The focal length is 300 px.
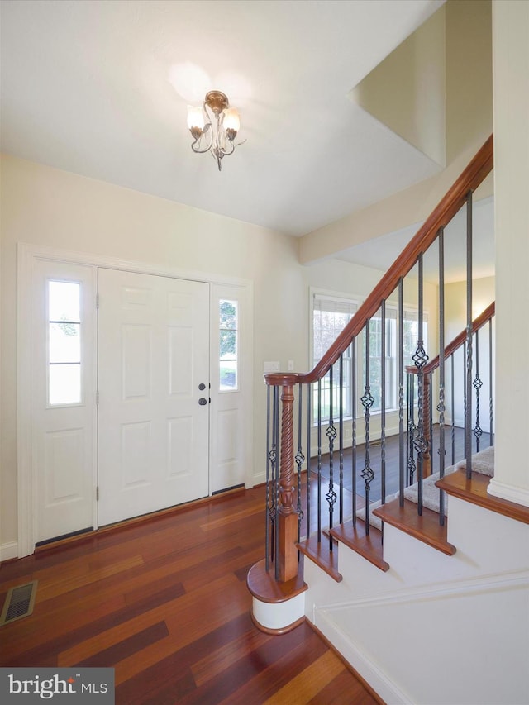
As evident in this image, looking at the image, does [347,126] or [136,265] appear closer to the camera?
[347,126]

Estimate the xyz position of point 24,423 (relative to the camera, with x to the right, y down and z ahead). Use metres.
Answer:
(-1.63, 0.48, 2.03)

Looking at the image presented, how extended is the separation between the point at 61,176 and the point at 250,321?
1864 millimetres

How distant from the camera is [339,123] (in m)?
1.73

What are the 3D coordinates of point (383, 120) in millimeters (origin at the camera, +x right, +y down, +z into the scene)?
(689, -1349, 1735)

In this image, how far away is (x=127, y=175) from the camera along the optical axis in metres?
2.23

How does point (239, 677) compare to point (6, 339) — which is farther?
point (6, 339)

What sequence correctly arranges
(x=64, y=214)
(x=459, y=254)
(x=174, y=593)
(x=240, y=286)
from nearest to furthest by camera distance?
1. (x=174, y=593)
2. (x=64, y=214)
3. (x=240, y=286)
4. (x=459, y=254)

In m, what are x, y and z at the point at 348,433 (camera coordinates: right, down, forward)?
(1.18, 1.14, 4.22)

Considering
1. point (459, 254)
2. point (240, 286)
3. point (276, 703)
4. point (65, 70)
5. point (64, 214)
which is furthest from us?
point (459, 254)

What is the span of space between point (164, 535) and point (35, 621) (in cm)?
83

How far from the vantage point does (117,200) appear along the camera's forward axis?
237cm

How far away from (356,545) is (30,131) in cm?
283

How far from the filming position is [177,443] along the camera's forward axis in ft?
8.74

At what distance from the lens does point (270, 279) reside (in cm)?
324

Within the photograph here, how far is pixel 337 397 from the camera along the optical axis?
4688 mm

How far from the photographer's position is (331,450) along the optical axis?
1.46m

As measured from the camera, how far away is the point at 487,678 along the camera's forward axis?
0.92 m

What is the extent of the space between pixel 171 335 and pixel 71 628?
6.26 feet

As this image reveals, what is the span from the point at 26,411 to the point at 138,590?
1.36m

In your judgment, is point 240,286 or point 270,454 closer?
point 270,454

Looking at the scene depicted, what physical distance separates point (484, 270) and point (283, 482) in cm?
499

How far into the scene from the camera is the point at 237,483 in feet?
9.82
